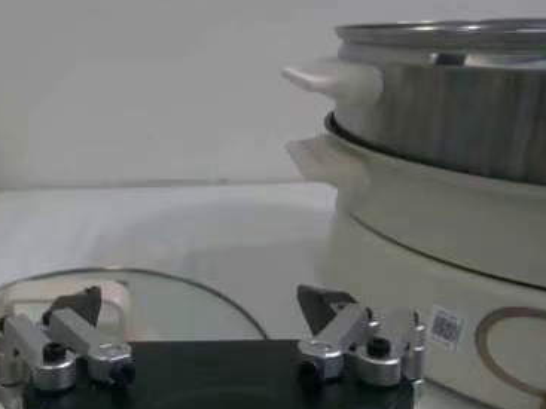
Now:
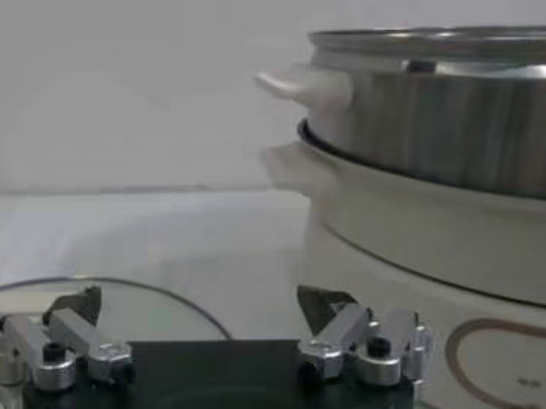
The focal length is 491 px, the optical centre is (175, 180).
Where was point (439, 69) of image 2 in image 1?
[468, 61]
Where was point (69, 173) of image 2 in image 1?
[92, 167]
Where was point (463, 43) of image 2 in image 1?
[492, 36]
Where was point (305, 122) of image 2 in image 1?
[332, 115]
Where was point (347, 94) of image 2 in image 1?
[376, 87]
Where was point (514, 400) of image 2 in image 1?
[544, 387]
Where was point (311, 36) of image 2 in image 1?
[338, 30]
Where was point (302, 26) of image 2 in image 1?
[323, 22]
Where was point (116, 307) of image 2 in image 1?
[143, 297]
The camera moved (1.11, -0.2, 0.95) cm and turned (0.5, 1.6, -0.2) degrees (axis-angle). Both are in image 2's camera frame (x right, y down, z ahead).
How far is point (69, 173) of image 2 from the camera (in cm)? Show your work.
Same point in image 1: (92, 167)
Lens distortion: small
With the camera's turn undone = (92, 167) rotated by (-0.5, -1.6, 0.2) degrees = (78, 171)
Parallax in x = 78 − 69 = 9 px, too small to triangulate
Depth ≈ 68.8 cm
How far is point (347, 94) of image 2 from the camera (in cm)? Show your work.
Same point in image 1: (376, 87)
Lens distortion: small
With the camera's turn undone = (376, 87) rotated by (-0.5, -1.6, 0.2) degrees = (360, 93)
Parallax in x = 360 − 347 = 13 px
Pixels from centre = 360 − 175 = 185 px
Depth = (focal length × move right − pixels from centre × move ahead) / parallax = (491 × 1.11 − 185 × 0.95) / 13 = (545.01 − 175.75) / 13 = 369.26 / 13 = 28.4 cm
